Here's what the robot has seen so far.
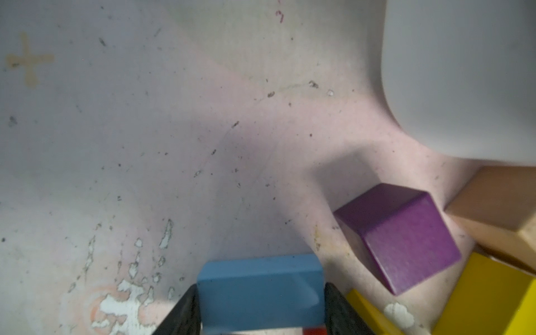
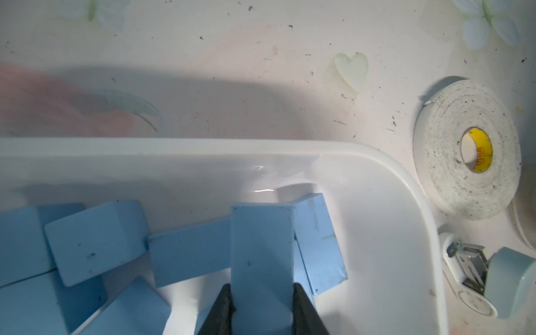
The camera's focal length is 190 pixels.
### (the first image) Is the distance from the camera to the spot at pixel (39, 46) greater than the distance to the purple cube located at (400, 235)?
Yes

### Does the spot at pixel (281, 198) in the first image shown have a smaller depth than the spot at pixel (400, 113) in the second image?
Yes

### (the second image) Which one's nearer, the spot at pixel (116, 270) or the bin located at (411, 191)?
The bin located at (411, 191)

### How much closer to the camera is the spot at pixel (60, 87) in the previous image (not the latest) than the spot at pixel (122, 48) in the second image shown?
0.030 meters

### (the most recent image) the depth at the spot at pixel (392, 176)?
0.095 meters

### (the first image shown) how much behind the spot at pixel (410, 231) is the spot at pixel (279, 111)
0.023 meters

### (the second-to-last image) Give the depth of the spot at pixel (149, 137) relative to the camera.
0.096 meters

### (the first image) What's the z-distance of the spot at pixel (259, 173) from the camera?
0.097 meters

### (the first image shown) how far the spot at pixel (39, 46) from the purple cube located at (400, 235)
0.181 meters

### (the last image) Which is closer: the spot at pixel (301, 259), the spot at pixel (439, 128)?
The spot at pixel (301, 259)

